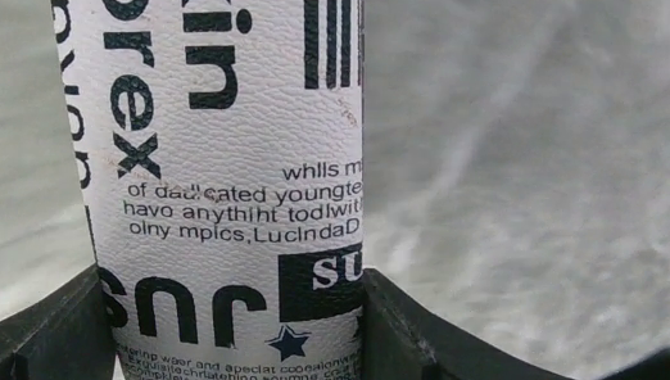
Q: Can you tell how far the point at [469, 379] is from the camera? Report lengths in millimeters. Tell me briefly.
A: 73 millimetres, roughly.
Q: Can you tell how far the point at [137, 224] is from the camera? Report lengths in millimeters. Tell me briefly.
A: 114 millimetres, roughly.
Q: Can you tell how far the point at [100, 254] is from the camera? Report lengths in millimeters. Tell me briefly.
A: 121 millimetres, roughly.
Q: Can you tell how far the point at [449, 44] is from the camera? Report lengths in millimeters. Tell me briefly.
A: 210 millimetres, roughly.
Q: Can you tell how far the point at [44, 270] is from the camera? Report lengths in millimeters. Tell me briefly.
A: 190 millimetres, roughly.
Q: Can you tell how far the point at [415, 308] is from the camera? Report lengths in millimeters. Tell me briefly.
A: 108 millimetres, roughly.
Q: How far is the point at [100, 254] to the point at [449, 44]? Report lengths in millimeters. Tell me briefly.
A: Looks like 146 millimetres.
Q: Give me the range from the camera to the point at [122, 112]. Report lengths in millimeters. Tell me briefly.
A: It's 108 millimetres away.
